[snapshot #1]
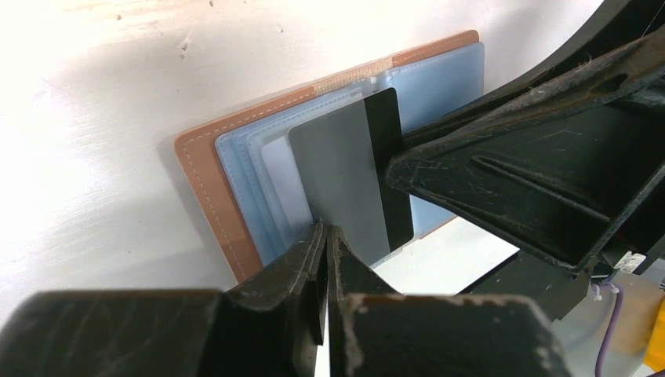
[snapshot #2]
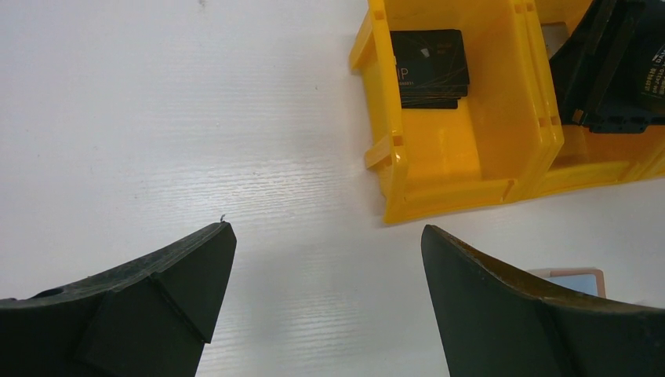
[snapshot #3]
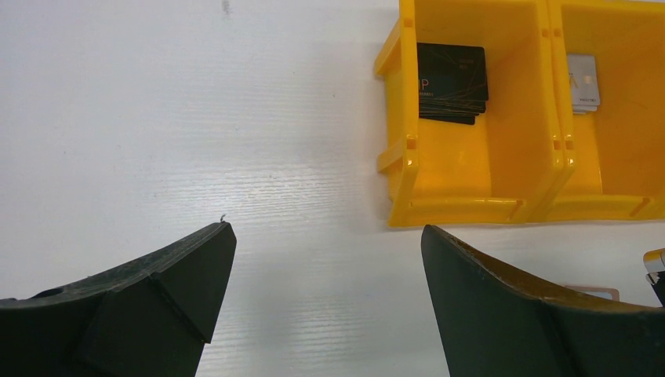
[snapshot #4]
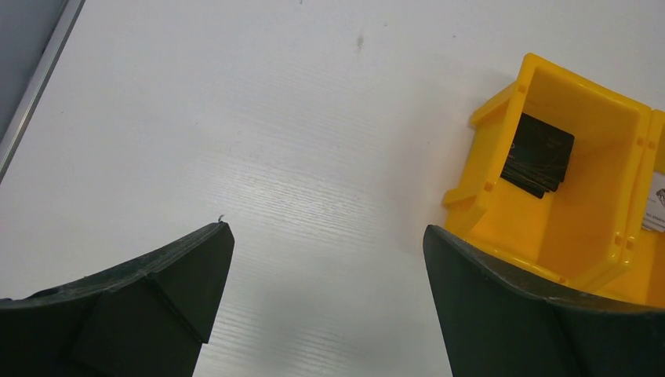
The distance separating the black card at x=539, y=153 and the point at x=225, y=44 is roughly 12.9 in.
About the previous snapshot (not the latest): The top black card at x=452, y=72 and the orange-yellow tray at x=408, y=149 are 5.1 in apart.
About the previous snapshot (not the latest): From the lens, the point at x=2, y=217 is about 10.0 in away.
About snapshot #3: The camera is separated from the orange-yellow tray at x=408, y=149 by 9.0 in.
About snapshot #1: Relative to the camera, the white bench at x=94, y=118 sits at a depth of 4.2 in.
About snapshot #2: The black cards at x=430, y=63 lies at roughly 12.0 in from the camera.
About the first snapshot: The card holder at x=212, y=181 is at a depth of 5.1 in.
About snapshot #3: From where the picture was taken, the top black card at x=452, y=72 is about 12.3 in away.
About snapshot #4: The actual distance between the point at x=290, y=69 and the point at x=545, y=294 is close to 12.4 in.
